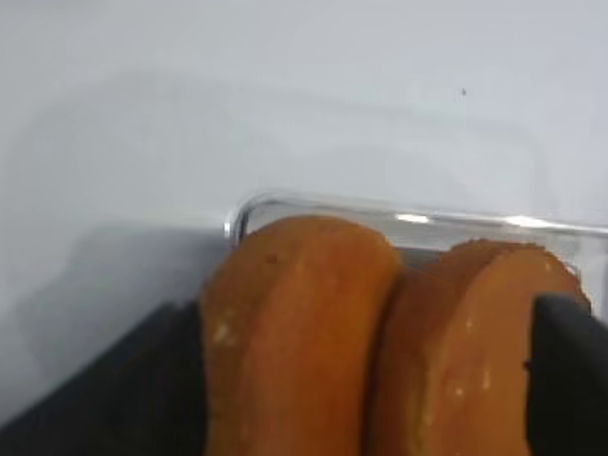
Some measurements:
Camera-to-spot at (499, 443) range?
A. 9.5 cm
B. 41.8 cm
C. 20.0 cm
C
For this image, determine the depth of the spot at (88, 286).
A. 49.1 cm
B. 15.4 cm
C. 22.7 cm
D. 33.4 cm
C
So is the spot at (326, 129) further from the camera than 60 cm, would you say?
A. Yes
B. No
B
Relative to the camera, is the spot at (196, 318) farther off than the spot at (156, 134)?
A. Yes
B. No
B
